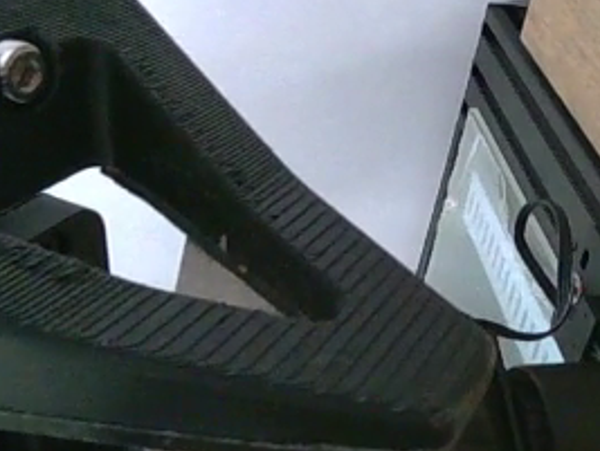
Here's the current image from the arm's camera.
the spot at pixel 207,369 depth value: 7.6 cm.
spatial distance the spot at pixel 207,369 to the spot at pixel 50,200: 6.2 cm.
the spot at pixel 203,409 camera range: 7.7 cm.
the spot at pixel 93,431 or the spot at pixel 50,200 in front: The spot at pixel 93,431.
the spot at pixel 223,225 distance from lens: 10.1 cm.
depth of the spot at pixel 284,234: 9.3 cm.
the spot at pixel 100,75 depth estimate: 11.2 cm.
